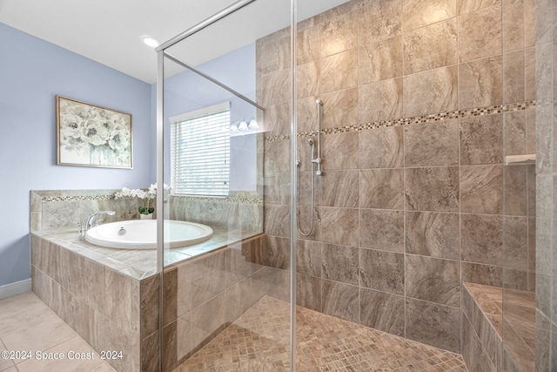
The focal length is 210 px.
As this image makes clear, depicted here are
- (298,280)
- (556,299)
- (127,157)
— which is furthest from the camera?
(127,157)

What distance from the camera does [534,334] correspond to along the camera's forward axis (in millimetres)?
489

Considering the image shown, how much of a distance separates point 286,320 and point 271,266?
0.27 meters

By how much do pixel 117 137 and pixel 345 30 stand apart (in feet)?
9.43

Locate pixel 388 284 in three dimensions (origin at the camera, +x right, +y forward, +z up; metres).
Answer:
(0.81, 1.55, -0.73)

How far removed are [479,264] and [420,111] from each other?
3.44ft

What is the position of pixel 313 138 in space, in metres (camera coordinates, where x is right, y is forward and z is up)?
(0.31, 1.85, 0.42)

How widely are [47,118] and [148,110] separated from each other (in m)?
1.10

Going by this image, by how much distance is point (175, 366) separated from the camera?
1190 mm

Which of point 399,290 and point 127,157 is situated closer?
point 399,290

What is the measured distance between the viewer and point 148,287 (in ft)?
3.63

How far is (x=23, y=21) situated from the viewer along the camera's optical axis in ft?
6.25

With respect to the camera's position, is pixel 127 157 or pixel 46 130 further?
pixel 127 157

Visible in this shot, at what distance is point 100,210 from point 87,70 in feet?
5.42

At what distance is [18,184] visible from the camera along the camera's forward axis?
202 cm

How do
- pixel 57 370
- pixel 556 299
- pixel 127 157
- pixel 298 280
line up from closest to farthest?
pixel 556 299
pixel 57 370
pixel 298 280
pixel 127 157

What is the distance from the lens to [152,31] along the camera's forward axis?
2025 millimetres

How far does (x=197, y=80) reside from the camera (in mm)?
1312

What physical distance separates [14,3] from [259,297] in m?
3.01

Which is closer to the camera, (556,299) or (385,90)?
(556,299)

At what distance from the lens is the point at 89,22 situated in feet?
6.30

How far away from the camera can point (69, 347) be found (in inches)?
53.3

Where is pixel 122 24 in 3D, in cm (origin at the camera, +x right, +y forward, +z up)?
(-145, 195, 149)
